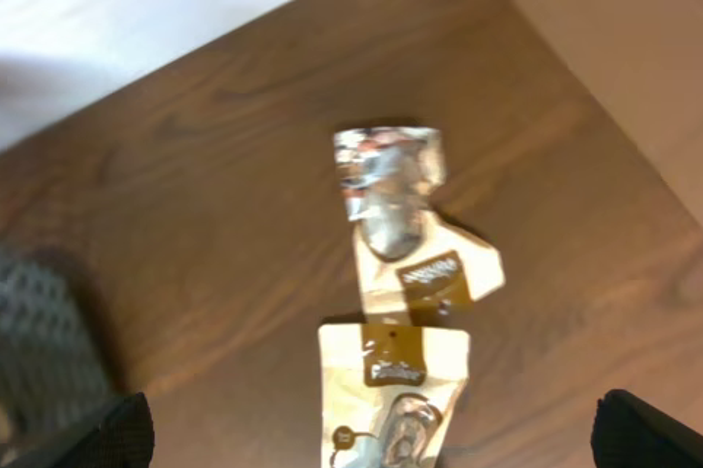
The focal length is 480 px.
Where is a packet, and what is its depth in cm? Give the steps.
Location: (395, 366)
Edges: (323, 424), (449, 425)
Span in pixels = sqrt((449 - 323)^2 + (425 - 424)^2) = 126 px
True span ≈ 13.0 cm
Distance from the camera = focal length * true span / span in pixels = 480 * 13.0 / 126 = 49.5 cm
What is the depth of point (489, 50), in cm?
59.6
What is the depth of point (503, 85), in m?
0.584
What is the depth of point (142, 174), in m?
0.555
